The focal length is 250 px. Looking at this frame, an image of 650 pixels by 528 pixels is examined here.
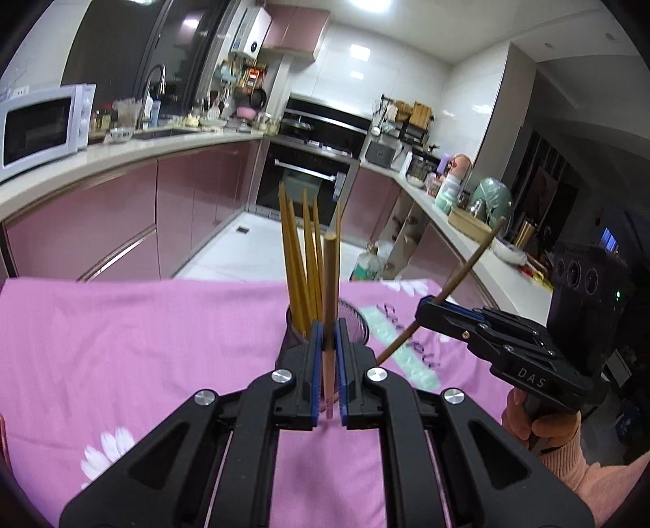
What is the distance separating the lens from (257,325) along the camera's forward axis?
335mm

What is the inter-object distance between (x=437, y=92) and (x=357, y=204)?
5.410 ft

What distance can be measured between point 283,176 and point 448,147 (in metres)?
1.499

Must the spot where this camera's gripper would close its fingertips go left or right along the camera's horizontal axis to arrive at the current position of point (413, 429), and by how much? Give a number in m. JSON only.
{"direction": "right", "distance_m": 0.024}

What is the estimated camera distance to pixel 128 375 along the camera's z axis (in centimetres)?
19.3

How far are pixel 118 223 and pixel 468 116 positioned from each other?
227.7 centimetres

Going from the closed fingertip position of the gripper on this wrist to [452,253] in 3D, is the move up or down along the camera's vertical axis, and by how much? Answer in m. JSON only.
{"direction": "up", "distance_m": 0.069}

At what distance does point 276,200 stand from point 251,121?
93.4cm

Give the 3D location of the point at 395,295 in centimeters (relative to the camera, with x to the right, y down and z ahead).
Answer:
(14.6, 7.1, 51.3)

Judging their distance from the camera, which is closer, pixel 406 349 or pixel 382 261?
pixel 406 349

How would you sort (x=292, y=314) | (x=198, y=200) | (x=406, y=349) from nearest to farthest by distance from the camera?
(x=292, y=314) → (x=406, y=349) → (x=198, y=200)

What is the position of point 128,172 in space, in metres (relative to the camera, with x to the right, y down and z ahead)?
(-0.709, -0.322, 0.647)

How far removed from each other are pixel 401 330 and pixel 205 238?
156.1cm

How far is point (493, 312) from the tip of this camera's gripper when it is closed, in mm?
161

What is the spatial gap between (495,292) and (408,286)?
0.268 m

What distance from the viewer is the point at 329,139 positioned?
7.527 feet

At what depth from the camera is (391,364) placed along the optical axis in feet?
1.132

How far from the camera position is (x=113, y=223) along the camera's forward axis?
25.81 inches

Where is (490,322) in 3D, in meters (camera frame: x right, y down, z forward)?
(0.139, 0.051, 0.175)

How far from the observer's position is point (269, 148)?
6.736 ft

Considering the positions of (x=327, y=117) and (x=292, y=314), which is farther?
(x=327, y=117)

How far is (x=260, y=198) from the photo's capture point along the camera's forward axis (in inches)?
90.56

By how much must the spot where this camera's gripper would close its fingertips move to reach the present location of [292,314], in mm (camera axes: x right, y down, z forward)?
(-34, 19, 118)

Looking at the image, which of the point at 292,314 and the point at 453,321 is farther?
the point at 292,314

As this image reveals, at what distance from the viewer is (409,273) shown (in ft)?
4.353

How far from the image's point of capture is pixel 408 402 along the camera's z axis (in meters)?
0.064

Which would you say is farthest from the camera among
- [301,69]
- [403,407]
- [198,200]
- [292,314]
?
[301,69]
